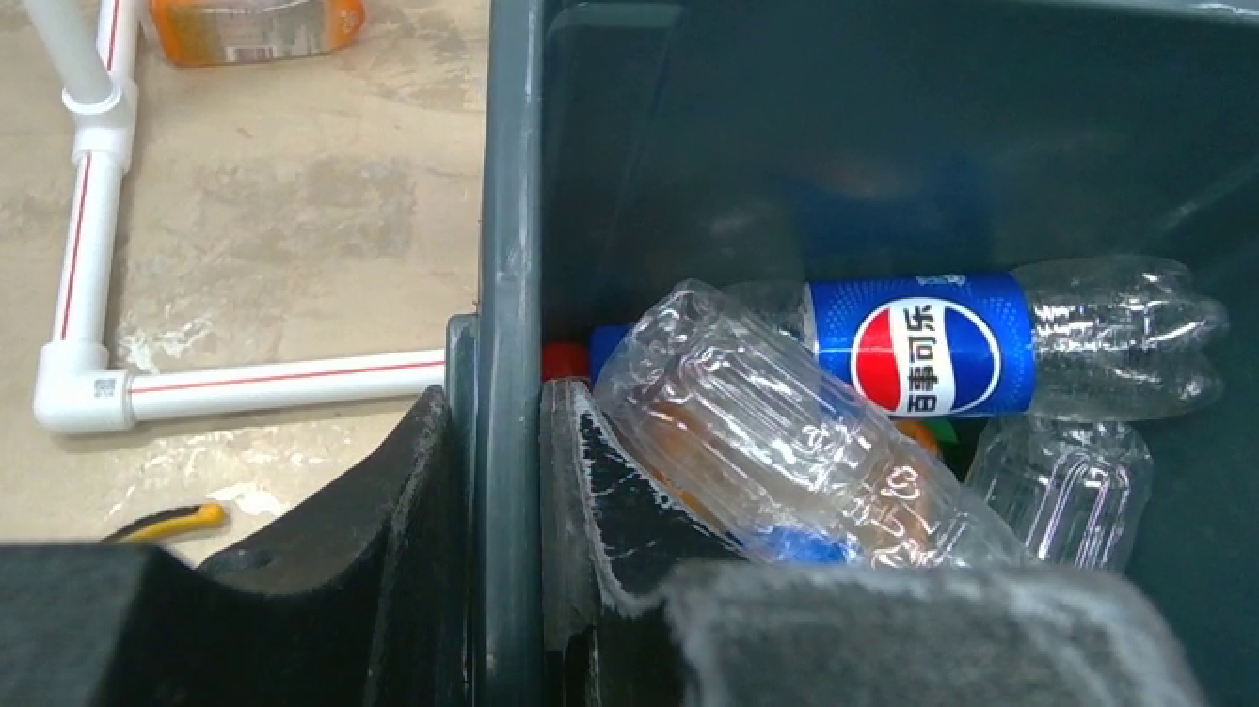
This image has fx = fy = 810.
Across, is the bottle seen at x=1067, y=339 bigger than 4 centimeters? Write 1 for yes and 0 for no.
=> 1
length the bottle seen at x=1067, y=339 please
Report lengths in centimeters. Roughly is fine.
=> 16
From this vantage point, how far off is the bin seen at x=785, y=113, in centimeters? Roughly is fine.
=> 23
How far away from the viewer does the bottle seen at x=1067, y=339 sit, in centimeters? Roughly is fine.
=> 31
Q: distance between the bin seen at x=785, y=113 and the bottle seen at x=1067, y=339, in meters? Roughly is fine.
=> 0.16
